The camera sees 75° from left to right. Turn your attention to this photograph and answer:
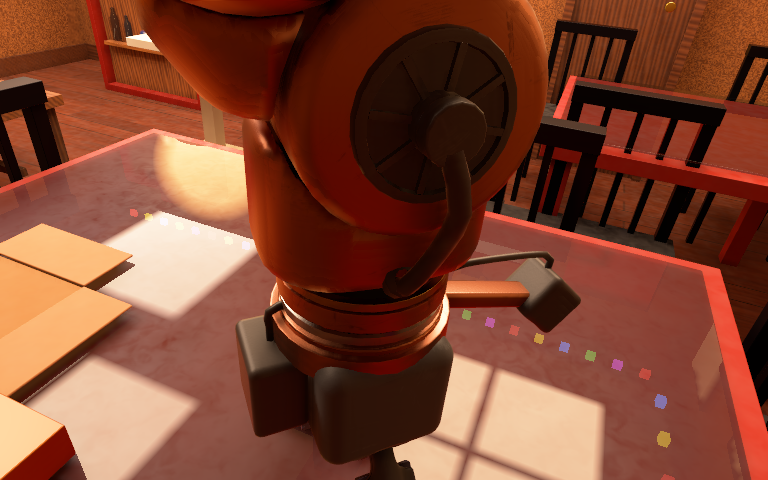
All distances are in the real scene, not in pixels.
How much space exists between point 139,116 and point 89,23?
174.4cm

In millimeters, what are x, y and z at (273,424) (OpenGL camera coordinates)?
(-42, -70, -189)

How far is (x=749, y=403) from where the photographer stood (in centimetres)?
70.9

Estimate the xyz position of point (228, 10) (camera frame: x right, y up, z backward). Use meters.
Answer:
(-0.029, 0.042, -0.092)

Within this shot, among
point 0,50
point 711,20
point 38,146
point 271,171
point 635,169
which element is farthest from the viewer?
point 0,50

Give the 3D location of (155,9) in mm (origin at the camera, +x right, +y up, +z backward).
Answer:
(-46, 47, -101)

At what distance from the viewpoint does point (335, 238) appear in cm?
13.8

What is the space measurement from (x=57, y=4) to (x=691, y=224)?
5.148m

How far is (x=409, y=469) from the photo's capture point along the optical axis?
0.675 feet

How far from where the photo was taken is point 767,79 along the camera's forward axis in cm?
280.8

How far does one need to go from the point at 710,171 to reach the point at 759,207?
41.72 inches

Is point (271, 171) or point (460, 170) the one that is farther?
point (271, 171)

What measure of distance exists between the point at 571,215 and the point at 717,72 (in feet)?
7.815

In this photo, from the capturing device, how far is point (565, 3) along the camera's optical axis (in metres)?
2.858

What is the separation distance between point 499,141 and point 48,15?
212.50 inches

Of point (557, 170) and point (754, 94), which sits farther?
point (754, 94)

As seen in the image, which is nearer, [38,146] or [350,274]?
[350,274]

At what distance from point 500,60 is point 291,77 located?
1.85 inches

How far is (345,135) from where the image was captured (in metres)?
0.112

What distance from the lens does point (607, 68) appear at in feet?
9.695

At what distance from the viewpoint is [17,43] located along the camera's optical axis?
13.453 feet

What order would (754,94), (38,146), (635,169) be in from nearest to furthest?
1. (38,146)
2. (635,169)
3. (754,94)

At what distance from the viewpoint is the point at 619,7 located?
2.791 m
